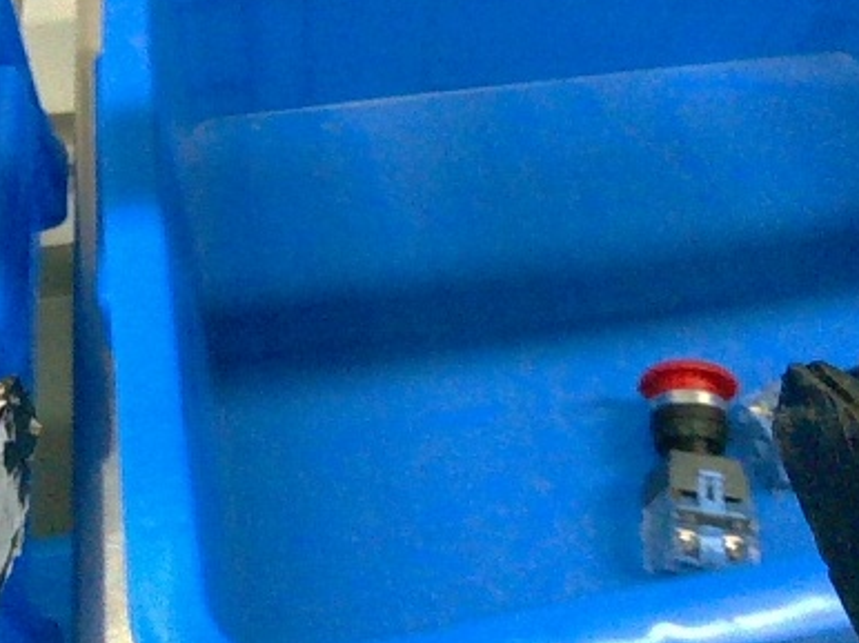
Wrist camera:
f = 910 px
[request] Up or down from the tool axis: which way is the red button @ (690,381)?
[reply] Down
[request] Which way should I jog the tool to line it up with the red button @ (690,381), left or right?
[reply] Right
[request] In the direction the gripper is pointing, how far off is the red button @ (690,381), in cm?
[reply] Roughly 19.7 centimetres
